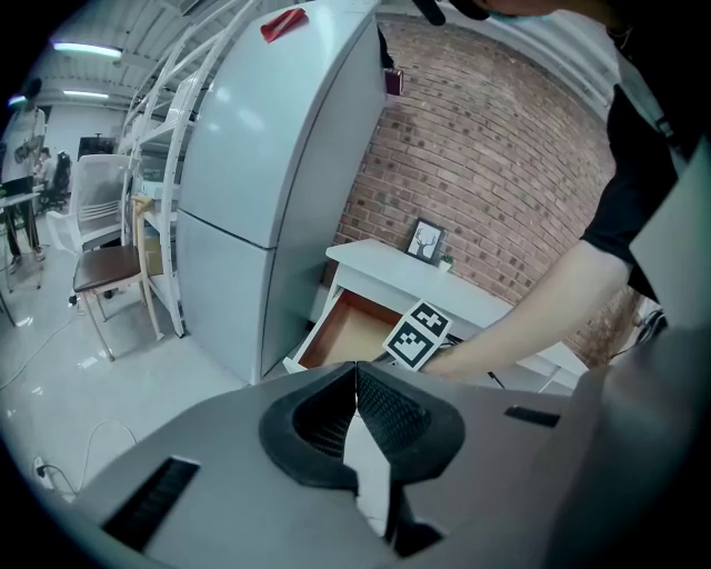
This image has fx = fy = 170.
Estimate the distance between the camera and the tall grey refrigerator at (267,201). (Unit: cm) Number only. 35.0
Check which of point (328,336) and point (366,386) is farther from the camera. point (328,336)
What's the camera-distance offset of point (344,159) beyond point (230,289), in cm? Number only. 10.8
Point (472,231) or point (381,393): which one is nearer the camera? point (381,393)
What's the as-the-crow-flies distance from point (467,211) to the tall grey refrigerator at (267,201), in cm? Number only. 90.0
